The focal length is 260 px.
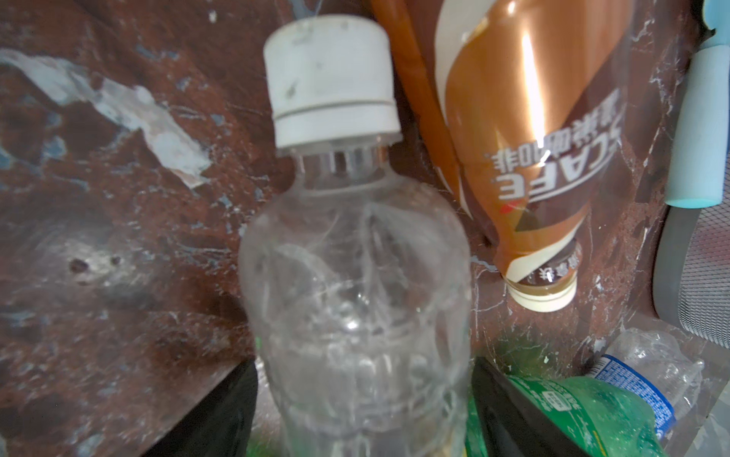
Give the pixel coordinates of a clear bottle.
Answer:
(356, 277)

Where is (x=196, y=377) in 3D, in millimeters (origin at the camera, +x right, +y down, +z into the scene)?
(-62, 52, 96)

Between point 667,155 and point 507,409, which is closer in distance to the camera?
point 507,409

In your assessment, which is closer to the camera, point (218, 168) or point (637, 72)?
point (218, 168)

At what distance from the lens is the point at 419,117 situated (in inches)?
3.39

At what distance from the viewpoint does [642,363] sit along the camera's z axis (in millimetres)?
208

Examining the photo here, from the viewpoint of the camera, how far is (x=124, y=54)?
0.070 metres

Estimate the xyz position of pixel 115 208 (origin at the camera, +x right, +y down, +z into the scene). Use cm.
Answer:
(-7.4, -0.5, 7.6)

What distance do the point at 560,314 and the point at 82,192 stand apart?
0.266 m

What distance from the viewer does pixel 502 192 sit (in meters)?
0.080

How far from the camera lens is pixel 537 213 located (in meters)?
0.083

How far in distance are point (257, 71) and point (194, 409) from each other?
95 millimetres

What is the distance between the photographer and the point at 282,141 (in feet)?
0.191

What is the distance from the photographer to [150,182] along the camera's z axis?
0.078m

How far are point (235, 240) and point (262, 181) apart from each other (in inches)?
0.87

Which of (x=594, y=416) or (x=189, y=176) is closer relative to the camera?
(x=189, y=176)

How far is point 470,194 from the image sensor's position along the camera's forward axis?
90 mm

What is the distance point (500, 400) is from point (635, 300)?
27.5 cm
